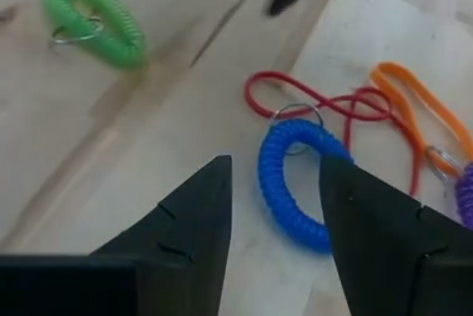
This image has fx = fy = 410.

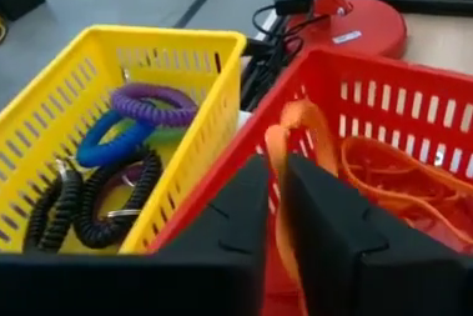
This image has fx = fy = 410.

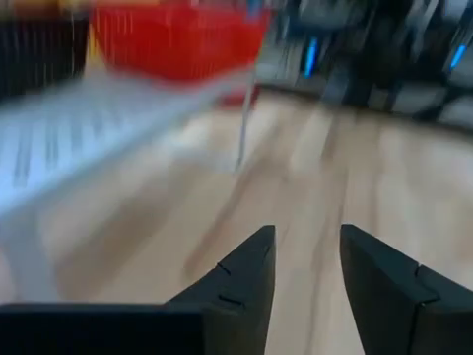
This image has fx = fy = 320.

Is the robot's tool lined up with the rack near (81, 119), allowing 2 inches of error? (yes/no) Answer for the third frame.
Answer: no
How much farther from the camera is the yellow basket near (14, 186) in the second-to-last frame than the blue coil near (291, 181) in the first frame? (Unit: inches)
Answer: 1.4
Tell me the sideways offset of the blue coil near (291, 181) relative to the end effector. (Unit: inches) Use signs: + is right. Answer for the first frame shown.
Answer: 0.4
